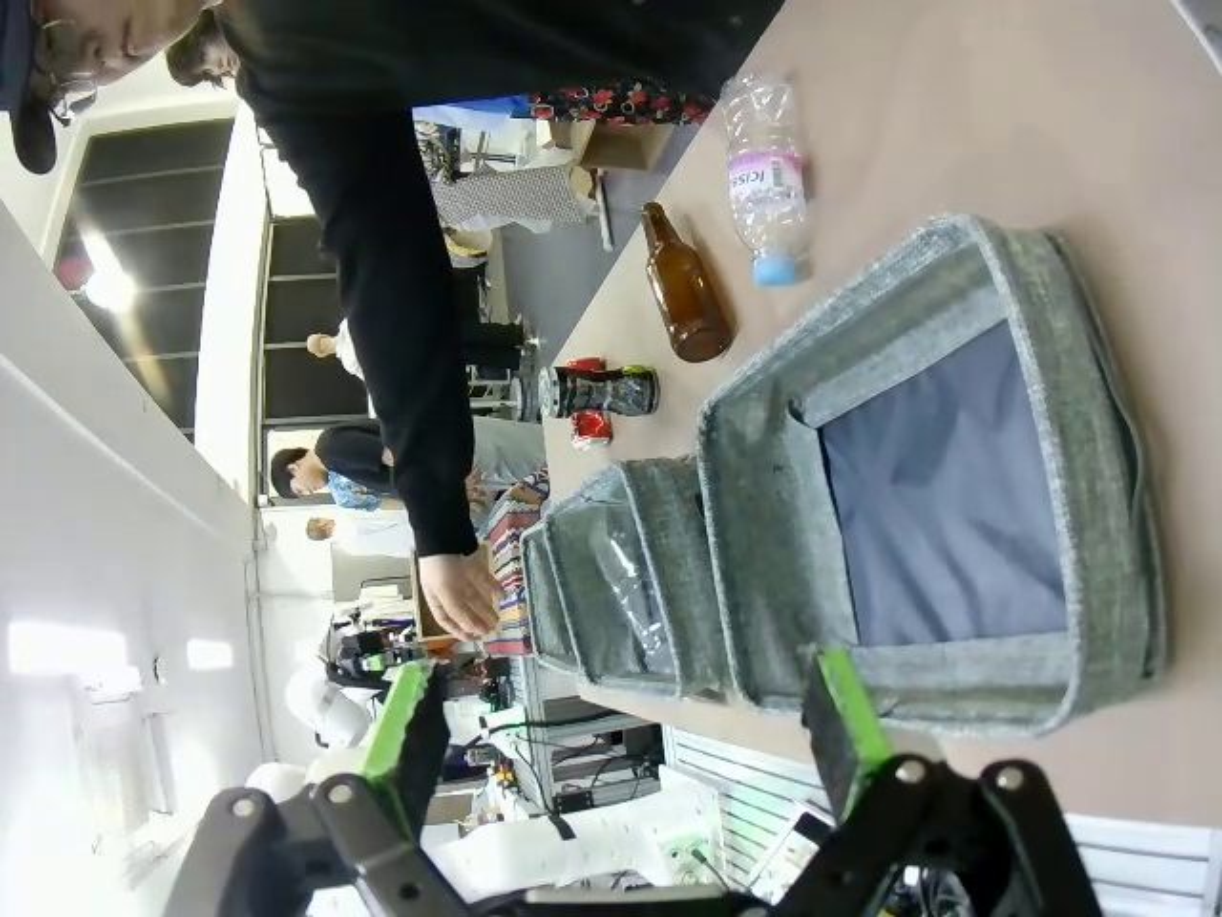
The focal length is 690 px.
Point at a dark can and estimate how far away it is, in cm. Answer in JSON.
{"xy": [569, 390], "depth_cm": 74.4}
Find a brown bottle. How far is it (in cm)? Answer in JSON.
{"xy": [690, 306], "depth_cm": 60.1}
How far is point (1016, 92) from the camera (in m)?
0.282
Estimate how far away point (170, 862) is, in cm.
244.7
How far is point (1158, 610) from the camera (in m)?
0.228
